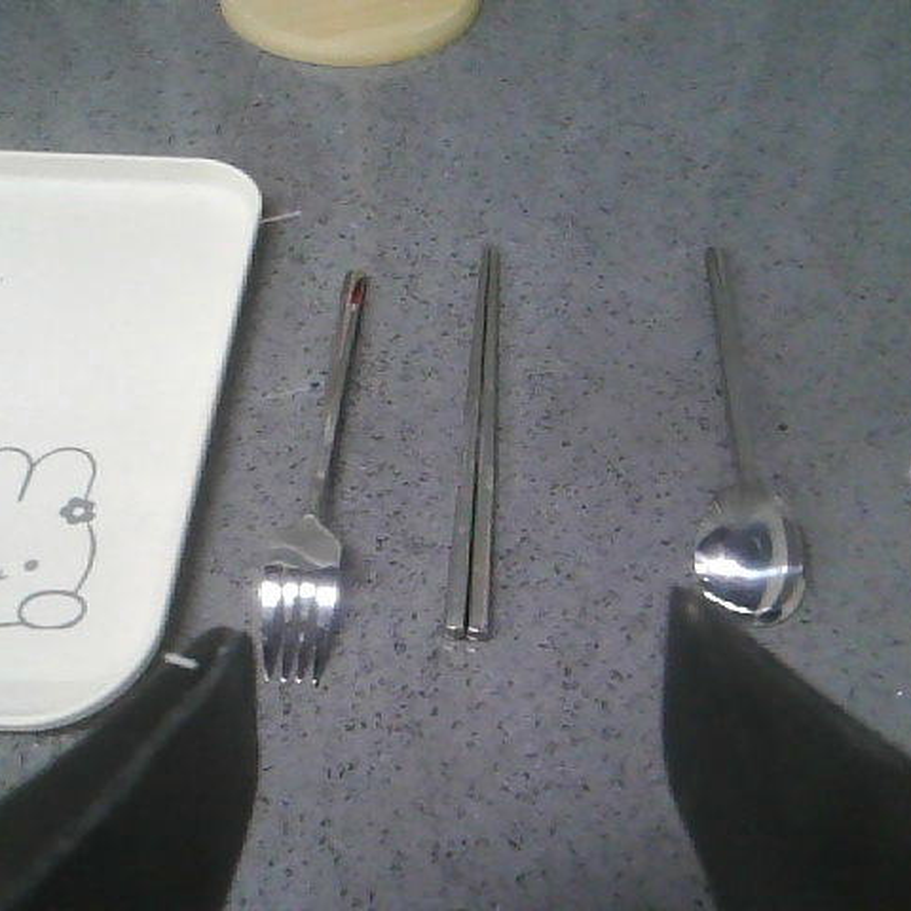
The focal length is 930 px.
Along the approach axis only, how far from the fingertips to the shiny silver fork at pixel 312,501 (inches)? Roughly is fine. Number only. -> 8
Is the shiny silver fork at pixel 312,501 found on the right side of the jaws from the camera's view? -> no
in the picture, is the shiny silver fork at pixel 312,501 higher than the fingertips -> yes
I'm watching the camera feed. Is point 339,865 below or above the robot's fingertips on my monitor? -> below
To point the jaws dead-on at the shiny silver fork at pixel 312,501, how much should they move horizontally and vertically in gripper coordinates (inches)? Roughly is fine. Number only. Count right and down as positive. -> (-2, 3)
